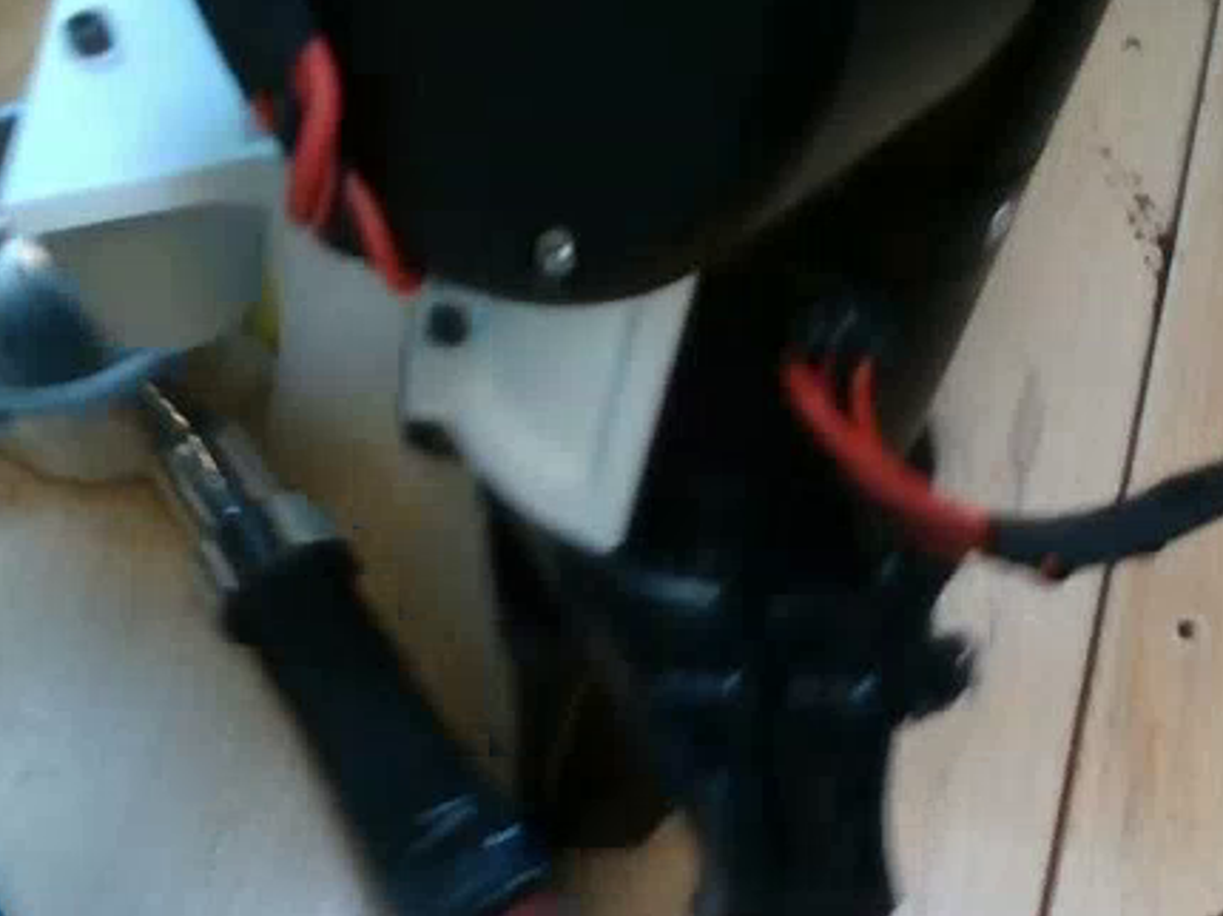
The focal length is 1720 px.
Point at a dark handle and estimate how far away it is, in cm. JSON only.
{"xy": [450, 854], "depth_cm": 26.9}
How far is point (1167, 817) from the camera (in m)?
0.311
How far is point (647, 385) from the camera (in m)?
0.179
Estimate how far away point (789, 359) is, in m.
0.182
